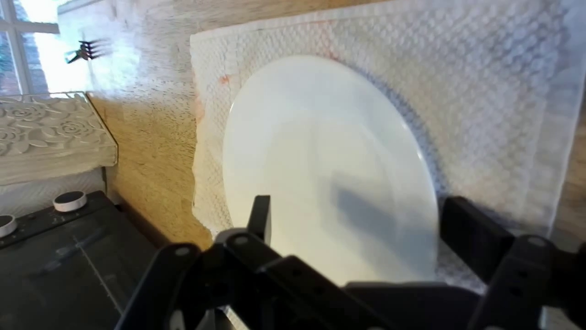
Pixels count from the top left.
Please report the distance between the lens and the paper towel seen at (485, 114).
1: 14.2 cm
2: 9.5 cm
-> 1
How far is the paper towel seen at (485, 114) located from the white round plate seen at (311, 138)?
1: 9.7 cm
2: 20.5 cm
3: 43.2 cm
-> 1
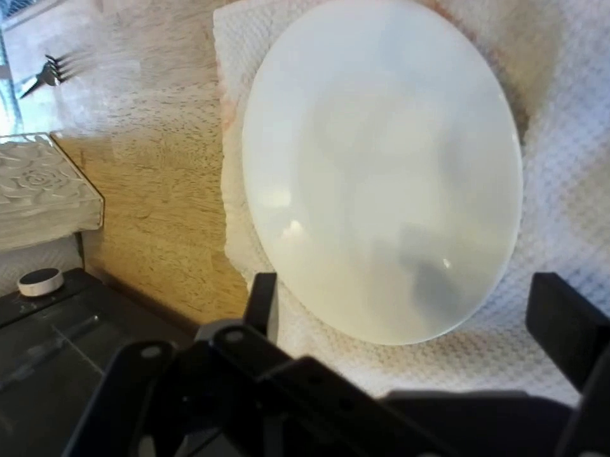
Please report the distance between the lens and the plate seen at (377, 159).
1: 23.9 cm
2: 41.5 cm
-> 1
How far is the plate seen at (377, 159) located from pixel (84, 335)?
1: 32.8 cm
2: 97.7 cm
3: 47.2 cm
4: 67.9 cm
-> 1
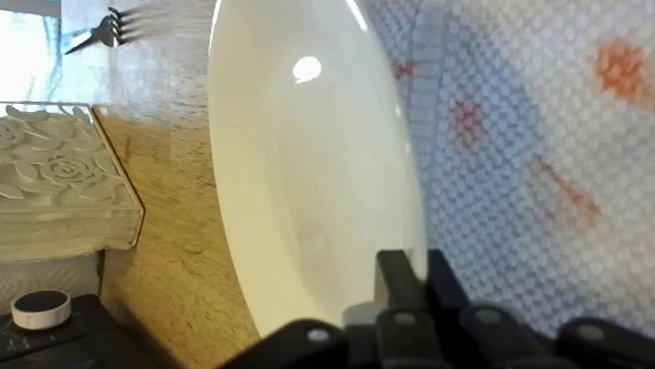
Please report the distance between the lens and pixel (206, 33).
1: 38.8 cm
2: 175.2 cm
3: 82.5 cm
-> 1
How far is pixel (206, 33) located from pixel (546, 317)?
1: 92.8 cm
2: 27.5 cm
3: 50.5 cm
-> 2
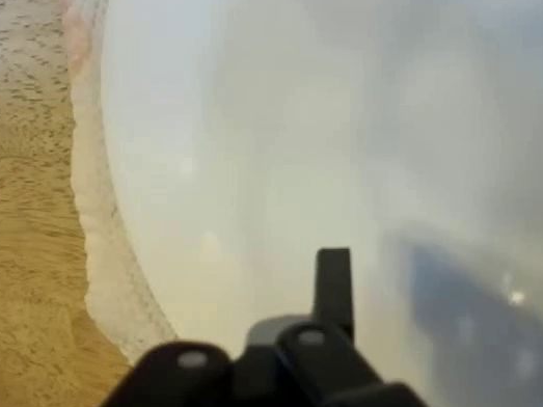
Please report the distance between the lens and the plate seen at (375, 82).
1: 17.2 cm
2: 9.4 cm
3: 31.3 cm
-> 1
How far is the plate seen at (375, 82) located from pixel (374, 73)? I need it in cm.
-> 0.2 cm
